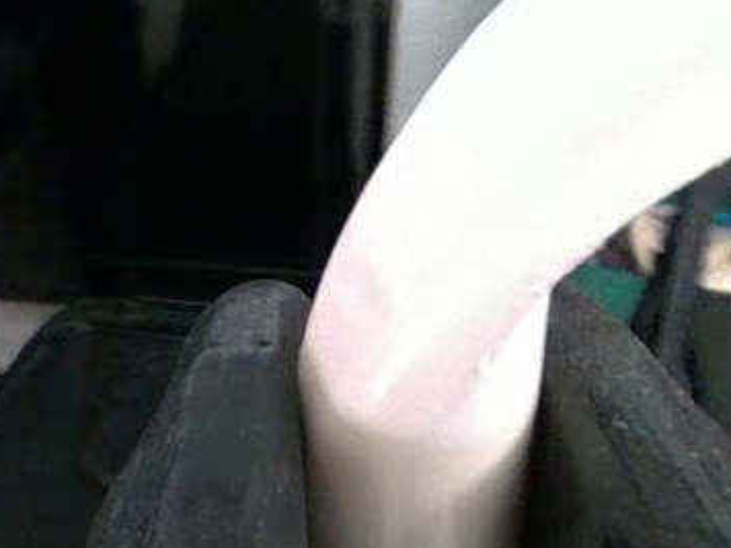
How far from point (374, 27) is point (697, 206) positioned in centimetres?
32.0

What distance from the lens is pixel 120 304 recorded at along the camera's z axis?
87.2 cm

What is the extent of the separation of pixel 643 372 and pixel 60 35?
34.81 inches

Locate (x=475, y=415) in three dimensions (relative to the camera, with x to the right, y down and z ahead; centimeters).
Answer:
(0.8, 1.1, 6.4)

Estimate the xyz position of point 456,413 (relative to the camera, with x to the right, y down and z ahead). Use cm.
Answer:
(0.7, 1.1, 6.3)

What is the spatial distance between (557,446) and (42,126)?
93.3 centimetres

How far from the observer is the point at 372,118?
827mm

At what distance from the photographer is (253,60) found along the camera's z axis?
2.892 ft

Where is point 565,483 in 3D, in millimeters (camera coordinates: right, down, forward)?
(15, 16, 64)

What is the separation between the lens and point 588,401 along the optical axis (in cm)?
6.5

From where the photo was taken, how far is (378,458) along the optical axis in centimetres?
6.6

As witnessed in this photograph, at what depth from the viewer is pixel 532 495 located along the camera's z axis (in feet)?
0.234

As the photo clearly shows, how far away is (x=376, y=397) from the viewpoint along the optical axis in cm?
6.3

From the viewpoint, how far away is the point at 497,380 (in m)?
0.063

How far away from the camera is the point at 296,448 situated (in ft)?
0.211
